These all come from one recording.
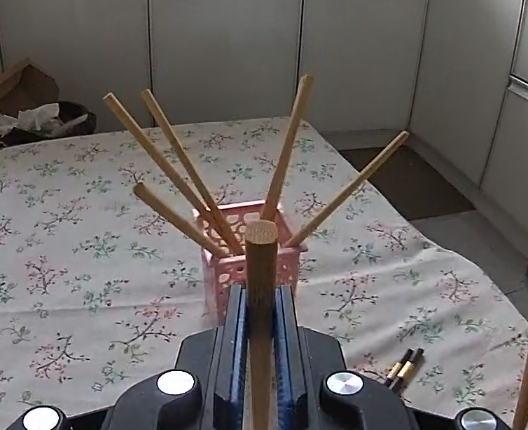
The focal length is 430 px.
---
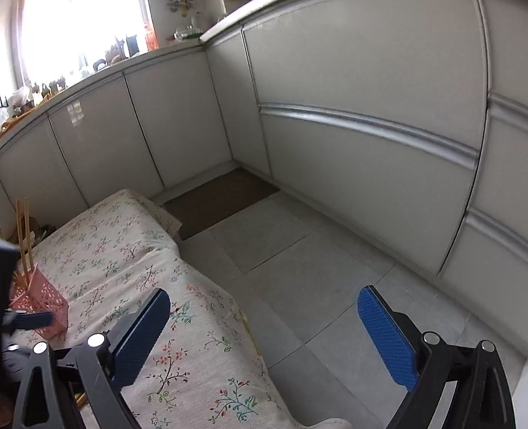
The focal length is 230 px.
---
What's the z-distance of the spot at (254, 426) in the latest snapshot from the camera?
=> 135 mm.
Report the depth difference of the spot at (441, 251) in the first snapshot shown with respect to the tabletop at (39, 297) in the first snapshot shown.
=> 100 mm.
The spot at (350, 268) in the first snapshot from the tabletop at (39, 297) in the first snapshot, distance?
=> 325 mm.
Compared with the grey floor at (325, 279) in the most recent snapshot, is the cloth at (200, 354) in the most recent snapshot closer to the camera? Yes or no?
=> Yes.
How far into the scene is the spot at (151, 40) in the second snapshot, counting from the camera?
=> 1089 mm.
